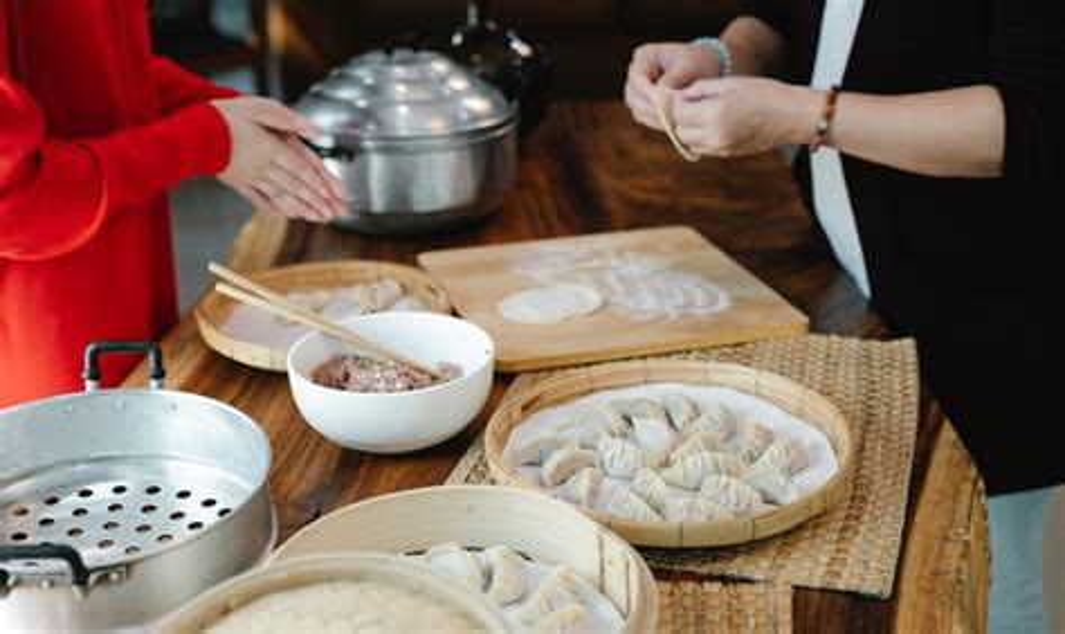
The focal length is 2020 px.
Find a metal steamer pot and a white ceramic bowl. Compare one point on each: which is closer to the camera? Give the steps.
Metal steamer pot: pixel (414, 140), depth ≈ 215.5 cm
White ceramic bowl: pixel (401, 405), depth ≈ 167.4 cm
Depths: 167.4 < 215.5
Answer: white ceramic bowl
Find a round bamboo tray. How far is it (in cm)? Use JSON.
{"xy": [684, 374], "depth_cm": 182.5}
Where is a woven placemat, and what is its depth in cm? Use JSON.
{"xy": [875, 479], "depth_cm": 167.2}
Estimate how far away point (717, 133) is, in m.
1.990
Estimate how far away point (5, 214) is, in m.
1.723
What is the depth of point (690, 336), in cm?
195.6
